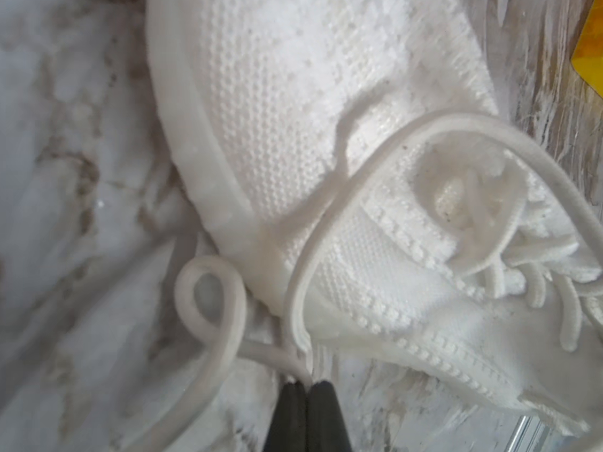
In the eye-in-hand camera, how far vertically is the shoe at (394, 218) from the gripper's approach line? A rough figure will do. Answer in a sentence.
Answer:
Aligning the fingers with the shoe, as seen in the wrist camera, takes a vertical move of 5 cm up.
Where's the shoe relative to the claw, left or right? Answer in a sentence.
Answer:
To center on the shoe, the arm must translate right.
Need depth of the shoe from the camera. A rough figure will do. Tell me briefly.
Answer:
The shoe is at a depth of 8 cm.
